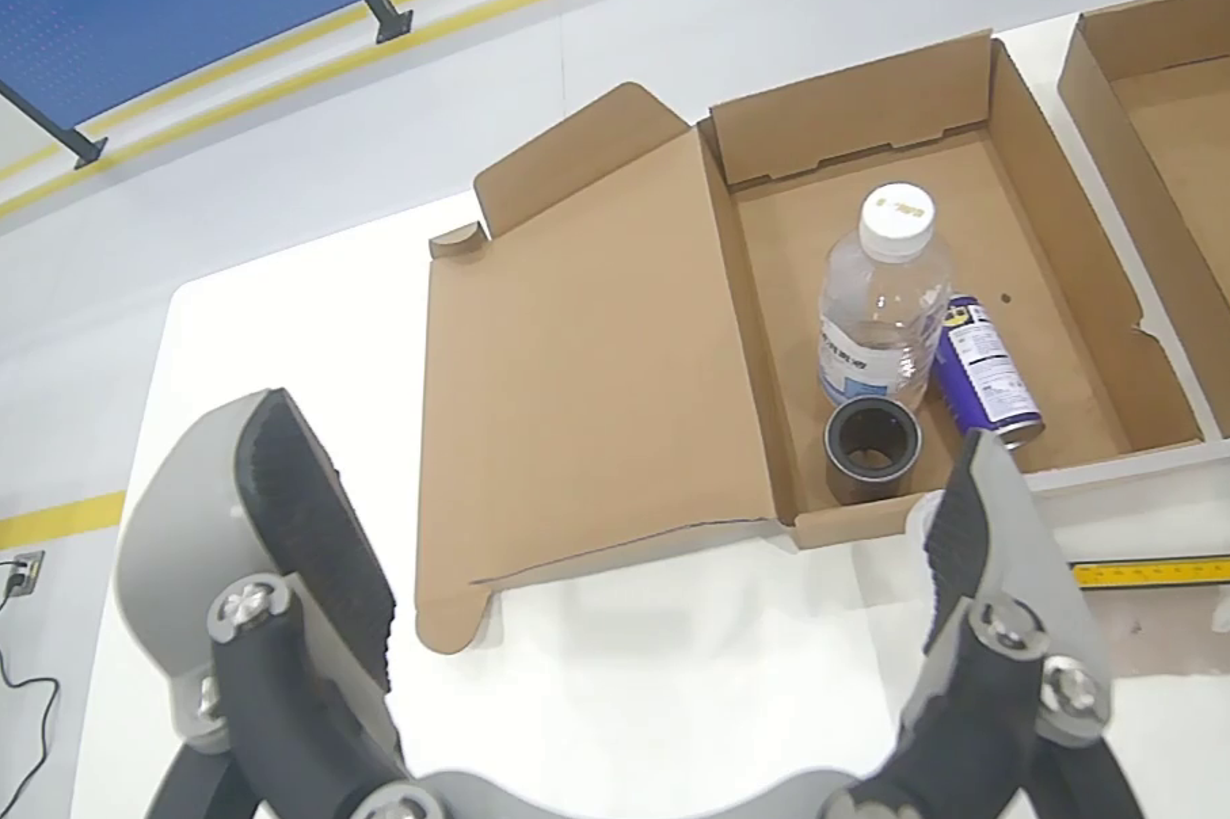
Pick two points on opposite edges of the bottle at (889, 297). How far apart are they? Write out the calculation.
Actual span ≈ 5.7 cm
Edges: (825, 283), (945, 309)
Span in pixels = sqrt((945 - 825)^2 + (309 - 283)^2) = 123 px
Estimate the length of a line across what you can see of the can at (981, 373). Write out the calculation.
Actual span ≈ 4.4 cm
Edges: (941, 395), (1011, 358)
Span in pixels = sqrt((1011 - 941)^2 + (395 - 358)^2) = 79 px
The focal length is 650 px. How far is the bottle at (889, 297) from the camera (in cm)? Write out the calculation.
Depth = focal length * actual span / span in pixels = 650 * 5.7 / 123 = 30.1 cm
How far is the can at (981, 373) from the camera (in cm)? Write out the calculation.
Depth = focal length * actual span / span in pixels = 650 * 4.4 / 79 = 36.2 cm
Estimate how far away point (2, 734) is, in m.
1.461
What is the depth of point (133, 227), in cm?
228.7
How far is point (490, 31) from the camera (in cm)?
214.6
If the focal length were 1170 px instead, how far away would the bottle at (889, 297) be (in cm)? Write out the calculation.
Depth = focal length * actual span / span in pixels = 1170 * 5.7 / 123 = 54.2 cm
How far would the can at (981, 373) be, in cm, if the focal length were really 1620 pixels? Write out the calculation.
Depth = focal length * actual span / span in pixels = 1620 * 4.4 / 79 = 90.2 cm
